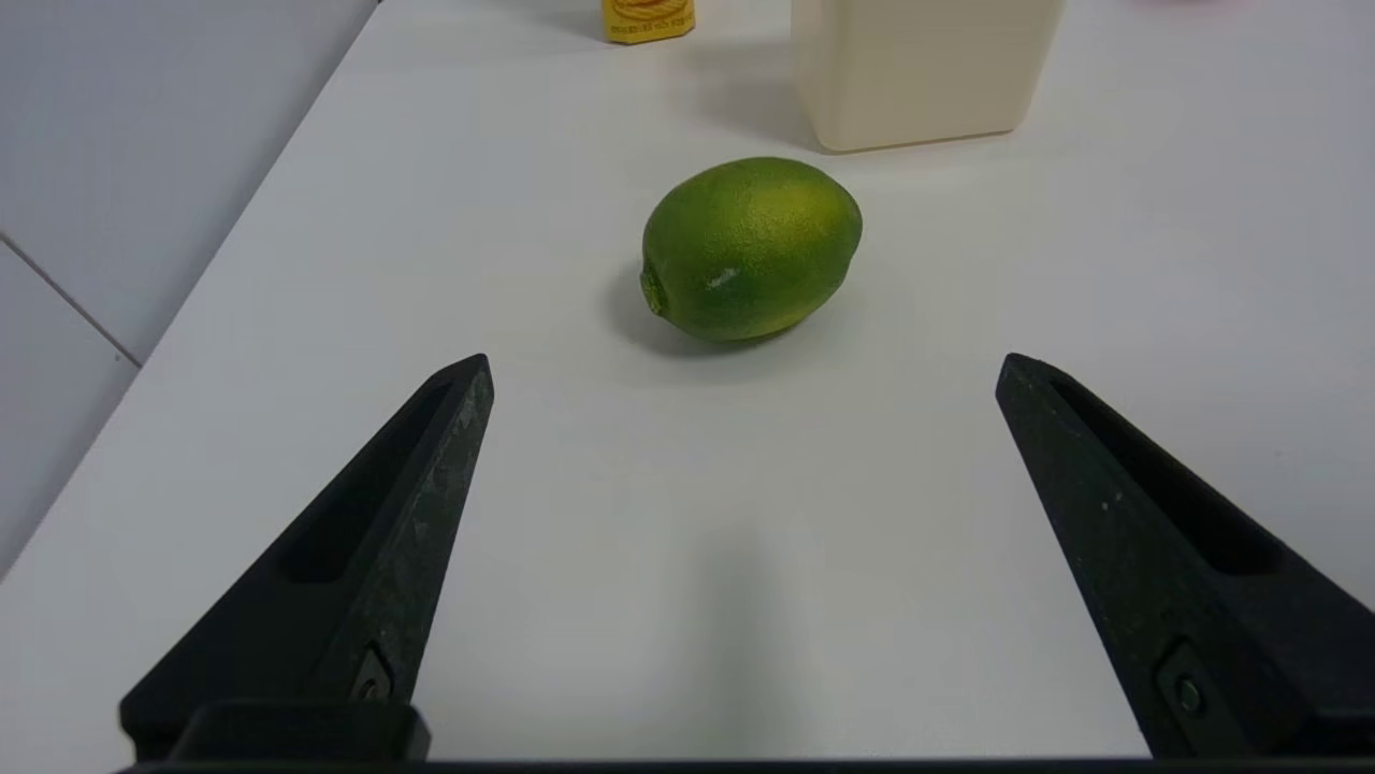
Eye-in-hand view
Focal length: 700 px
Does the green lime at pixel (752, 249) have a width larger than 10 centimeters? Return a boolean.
false
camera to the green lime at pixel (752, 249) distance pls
0.252 meters
